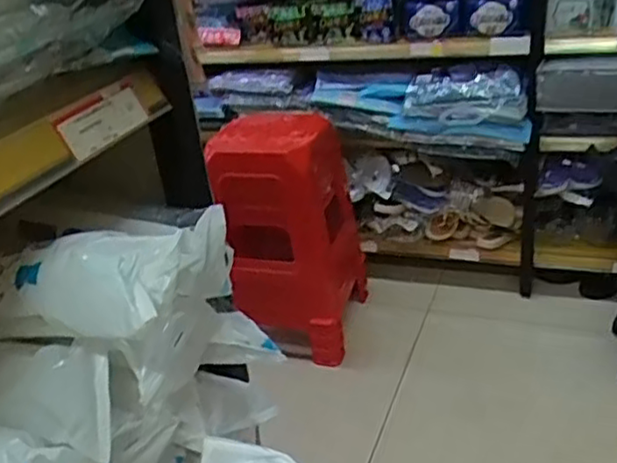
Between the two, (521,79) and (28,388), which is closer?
(28,388)

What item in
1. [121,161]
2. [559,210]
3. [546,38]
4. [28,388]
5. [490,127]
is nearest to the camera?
[28,388]

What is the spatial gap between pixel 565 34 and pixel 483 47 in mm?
206

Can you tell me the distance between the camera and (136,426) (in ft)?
1.676

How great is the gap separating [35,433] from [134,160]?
9.09 inches

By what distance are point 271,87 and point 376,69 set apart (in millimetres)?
292

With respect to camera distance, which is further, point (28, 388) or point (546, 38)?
point (546, 38)

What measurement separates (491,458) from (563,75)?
887 millimetres

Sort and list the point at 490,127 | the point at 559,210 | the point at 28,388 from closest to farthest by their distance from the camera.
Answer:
the point at 28,388 < the point at 490,127 < the point at 559,210

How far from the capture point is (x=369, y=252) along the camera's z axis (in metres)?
2.070

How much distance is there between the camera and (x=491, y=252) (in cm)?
198.1

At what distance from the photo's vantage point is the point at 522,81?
163.9 cm

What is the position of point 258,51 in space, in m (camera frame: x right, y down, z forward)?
(-0.136, -0.494, 1.835)

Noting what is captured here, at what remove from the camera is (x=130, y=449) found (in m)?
0.507

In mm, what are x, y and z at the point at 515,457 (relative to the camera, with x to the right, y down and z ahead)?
(436, 475, 1423)

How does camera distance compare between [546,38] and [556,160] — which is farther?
[556,160]

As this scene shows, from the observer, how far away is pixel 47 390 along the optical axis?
1.538 feet

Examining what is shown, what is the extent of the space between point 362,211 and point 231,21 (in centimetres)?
65.2

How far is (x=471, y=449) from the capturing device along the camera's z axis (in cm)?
149.2

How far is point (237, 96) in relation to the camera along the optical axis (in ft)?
6.158

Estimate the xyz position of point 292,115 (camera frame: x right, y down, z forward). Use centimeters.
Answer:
(-4.4, -31.6, 182.1)

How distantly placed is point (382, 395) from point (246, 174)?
728mm

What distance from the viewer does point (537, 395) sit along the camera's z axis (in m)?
1.606
